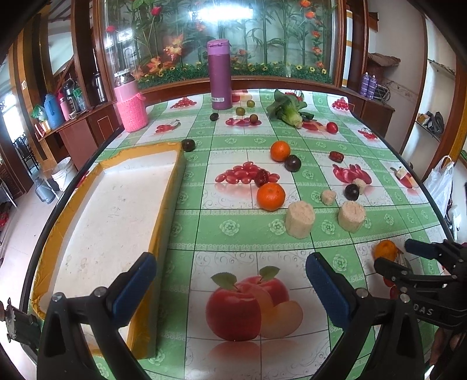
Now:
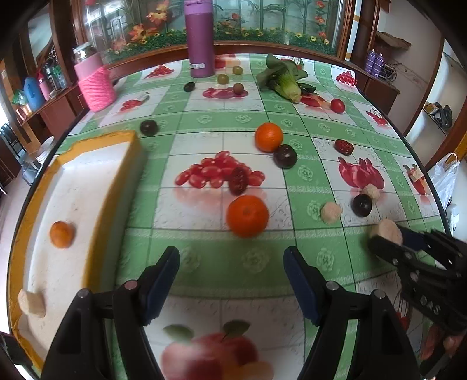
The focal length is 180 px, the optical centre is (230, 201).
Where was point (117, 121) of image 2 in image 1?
[155, 140]
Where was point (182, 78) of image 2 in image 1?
[205, 109]
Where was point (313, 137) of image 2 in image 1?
[313, 151]
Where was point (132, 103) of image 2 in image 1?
[166, 127]
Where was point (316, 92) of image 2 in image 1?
[314, 119]
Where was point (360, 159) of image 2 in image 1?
[351, 165]
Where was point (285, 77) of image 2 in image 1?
[289, 108]
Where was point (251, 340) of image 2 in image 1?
[281, 282]
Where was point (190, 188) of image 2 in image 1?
[227, 184]
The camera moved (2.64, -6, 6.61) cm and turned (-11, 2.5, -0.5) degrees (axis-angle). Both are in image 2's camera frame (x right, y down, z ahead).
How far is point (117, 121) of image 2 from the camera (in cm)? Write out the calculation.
In image 1: (155, 140)
Lens distortion: too large to triangulate
Depth by eye ~ 26.5 cm
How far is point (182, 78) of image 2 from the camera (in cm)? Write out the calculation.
In image 1: (205, 109)
Lens distortion: too large to triangulate
Depth by eye ~ 36.1 cm
